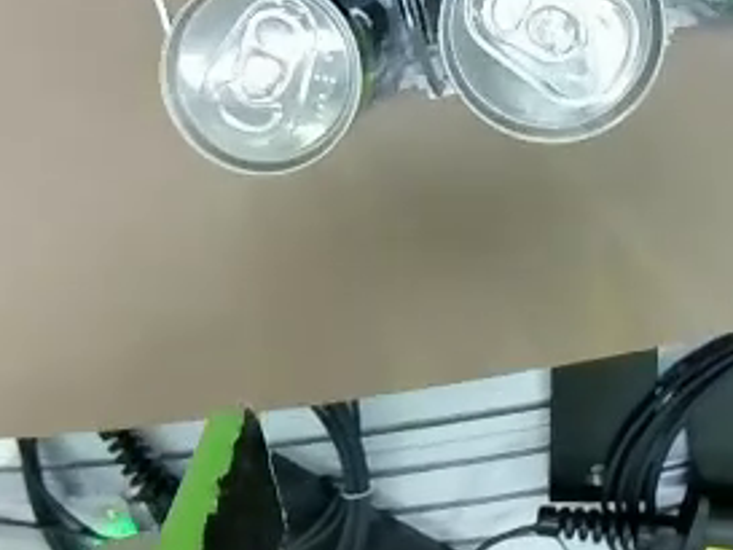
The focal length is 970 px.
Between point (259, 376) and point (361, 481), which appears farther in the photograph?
point (361, 481)

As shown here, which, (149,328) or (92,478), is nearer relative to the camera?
(149,328)

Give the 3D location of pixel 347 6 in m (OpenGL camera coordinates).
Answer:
(-0.006, 0.070, -0.247)

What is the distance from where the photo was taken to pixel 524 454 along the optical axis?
0.582m

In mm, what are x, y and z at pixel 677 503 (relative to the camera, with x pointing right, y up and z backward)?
(188, -144, -565)

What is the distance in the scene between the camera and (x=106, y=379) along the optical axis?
0.429 meters

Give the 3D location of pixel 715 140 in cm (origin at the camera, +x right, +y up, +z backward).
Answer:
(13.4, 5.1, -35.3)

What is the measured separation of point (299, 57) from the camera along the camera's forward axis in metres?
0.235

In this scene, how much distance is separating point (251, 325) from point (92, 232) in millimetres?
78

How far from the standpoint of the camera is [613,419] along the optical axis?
551mm

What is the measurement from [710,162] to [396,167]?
123 mm

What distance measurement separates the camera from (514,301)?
38.8cm

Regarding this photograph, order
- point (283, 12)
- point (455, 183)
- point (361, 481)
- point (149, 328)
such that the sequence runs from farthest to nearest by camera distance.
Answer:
1. point (361, 481)
2. point (149, 328)
3. point (455, 183)
4. point (283, 12)

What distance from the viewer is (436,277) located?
38.9cm

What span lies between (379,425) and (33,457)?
233mm

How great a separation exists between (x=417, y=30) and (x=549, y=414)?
30.2 cm

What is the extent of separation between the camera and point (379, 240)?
0.386 metres

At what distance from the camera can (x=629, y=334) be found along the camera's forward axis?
1.266ft

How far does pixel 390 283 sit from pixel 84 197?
5.26 inches

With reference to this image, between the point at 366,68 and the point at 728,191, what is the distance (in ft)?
0.600

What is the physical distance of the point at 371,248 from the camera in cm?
38.8

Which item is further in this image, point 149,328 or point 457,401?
point 457,401

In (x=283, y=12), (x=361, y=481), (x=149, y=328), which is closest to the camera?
(x=283, y=12)
